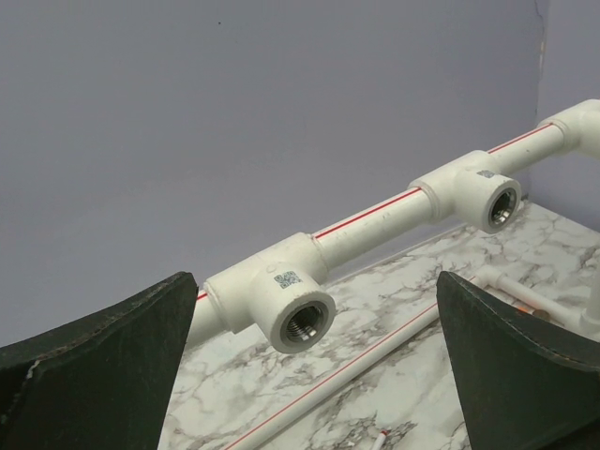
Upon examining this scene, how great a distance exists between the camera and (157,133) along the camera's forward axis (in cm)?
57.6

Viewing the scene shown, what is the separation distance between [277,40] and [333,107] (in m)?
0.14

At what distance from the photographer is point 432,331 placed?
2.128ft

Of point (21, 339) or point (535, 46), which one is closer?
point (21, 339)

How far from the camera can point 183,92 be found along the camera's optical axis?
0.57 m

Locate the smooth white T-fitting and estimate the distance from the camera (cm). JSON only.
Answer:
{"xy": [590, 131], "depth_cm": 30.1}

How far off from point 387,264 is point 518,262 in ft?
0.83

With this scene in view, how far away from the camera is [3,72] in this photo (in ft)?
1.60

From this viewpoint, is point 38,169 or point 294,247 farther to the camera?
point 38,169

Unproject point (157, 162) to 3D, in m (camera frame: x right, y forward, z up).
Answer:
(-0.201, 0.594, 0.088)

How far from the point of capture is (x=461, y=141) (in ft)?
2.61

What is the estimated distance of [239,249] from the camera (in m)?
0.71

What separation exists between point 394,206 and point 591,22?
719 millimetres

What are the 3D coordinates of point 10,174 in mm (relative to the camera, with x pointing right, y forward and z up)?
(-359, 535, 62)

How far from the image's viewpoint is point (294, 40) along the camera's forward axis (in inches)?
23.33

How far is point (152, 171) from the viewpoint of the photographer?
597 millimetres

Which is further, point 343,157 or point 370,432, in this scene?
point 343,157

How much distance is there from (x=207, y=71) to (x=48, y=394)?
1.810 feet
